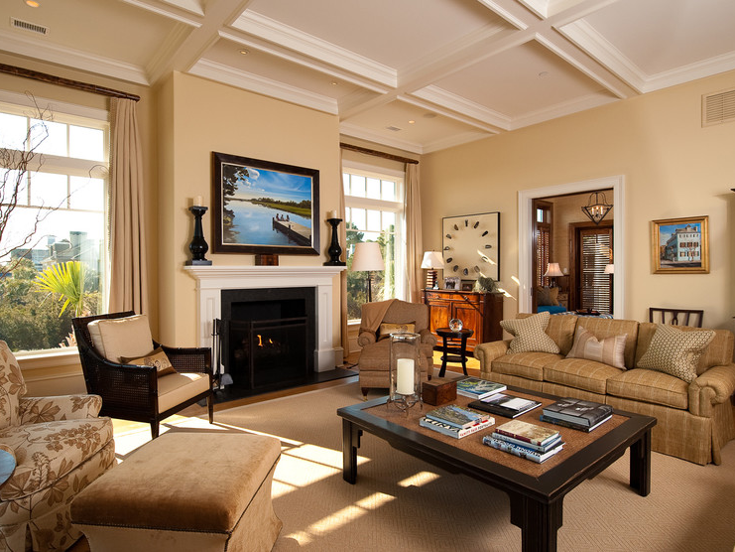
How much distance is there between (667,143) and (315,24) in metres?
3.83

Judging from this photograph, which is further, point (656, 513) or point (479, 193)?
point (479, 193)

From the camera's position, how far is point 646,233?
5.05 m

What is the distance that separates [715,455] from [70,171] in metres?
5.59

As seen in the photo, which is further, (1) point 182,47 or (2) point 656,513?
(1) point 182,47

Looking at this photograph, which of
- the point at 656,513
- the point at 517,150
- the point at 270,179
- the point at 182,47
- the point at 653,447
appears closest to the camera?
the point at 656,513

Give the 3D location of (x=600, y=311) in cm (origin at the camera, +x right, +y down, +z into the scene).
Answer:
(466, 71, 921)

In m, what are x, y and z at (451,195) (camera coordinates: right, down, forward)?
(1.28, -1.24, 6.92)

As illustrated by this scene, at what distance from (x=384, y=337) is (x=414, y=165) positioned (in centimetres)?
337

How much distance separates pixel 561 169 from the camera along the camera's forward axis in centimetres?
570

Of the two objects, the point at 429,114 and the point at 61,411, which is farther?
the point at 429,114

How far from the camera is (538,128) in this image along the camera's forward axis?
5.92 m

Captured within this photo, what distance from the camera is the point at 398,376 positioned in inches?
102

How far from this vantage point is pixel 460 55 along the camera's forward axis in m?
4.15

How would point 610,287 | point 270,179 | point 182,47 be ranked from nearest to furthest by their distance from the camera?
point 182,47, point 270,179, point 610,287

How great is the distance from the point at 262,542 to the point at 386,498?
79 cm

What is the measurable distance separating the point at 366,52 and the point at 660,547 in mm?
4226

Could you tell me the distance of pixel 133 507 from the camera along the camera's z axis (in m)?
1.61

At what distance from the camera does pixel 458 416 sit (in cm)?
242

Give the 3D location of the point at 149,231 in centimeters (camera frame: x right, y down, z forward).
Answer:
(-227, -46, 459)

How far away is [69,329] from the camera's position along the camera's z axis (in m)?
4.26

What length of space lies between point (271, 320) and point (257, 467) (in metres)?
2.96

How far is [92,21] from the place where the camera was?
11.6 feet
